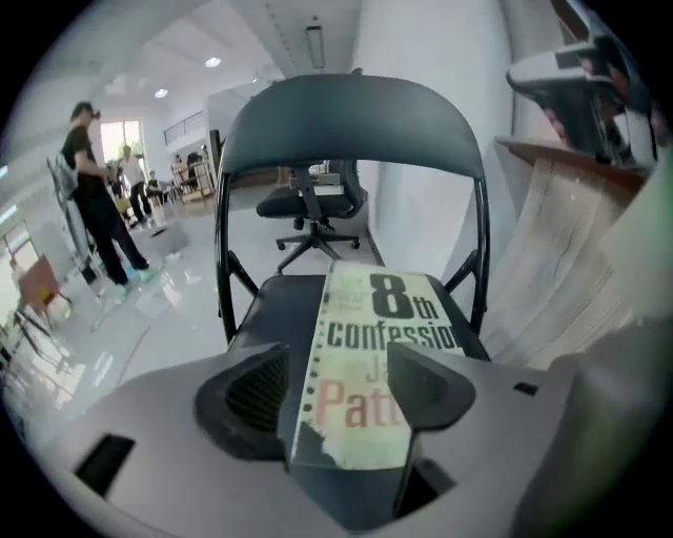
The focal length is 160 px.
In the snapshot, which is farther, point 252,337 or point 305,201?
point 305,201

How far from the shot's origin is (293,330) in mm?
211

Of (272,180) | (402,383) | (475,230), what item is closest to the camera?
(402,383)

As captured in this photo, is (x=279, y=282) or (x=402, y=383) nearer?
(x=402, y=383)

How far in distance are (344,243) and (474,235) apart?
1004mm

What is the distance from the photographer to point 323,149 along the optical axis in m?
0.20

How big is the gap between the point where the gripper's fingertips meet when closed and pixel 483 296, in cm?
24.0

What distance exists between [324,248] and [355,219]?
0.55 metres

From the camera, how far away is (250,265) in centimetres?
103.6

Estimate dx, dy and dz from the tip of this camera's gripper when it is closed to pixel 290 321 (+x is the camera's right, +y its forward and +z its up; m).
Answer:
(-0.081, 0.116, -0.026)

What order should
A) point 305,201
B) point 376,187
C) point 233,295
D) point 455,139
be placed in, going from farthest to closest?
point 376,187
point 233,295
point 305,201
point 455,139

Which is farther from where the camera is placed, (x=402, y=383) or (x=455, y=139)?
(x=455, y=139)

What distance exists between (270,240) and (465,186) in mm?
1380

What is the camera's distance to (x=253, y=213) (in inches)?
48.86

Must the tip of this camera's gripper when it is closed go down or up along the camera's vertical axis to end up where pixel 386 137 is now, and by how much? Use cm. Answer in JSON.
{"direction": "up", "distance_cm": 25.3}

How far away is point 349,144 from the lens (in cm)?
20.1

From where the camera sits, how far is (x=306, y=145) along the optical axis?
0.20 m

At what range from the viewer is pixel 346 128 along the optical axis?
0.626ft

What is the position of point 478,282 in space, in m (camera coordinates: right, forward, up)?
(0.225, 0.205, -0.022)

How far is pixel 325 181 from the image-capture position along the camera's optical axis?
708mm

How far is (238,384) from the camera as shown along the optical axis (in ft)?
0.16

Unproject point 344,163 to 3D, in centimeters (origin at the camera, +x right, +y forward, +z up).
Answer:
(2.5, 65.3, 48.7)

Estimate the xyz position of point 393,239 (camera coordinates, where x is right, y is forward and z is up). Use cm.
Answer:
(27.4, 75.8, 14.7)

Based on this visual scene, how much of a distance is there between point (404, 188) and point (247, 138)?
0.60m

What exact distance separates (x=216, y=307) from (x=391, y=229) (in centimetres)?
106.3

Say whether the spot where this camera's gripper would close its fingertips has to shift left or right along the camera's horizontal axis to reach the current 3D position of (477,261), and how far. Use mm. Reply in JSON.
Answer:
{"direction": "right", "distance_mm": 219}

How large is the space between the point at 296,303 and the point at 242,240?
1.40 meters
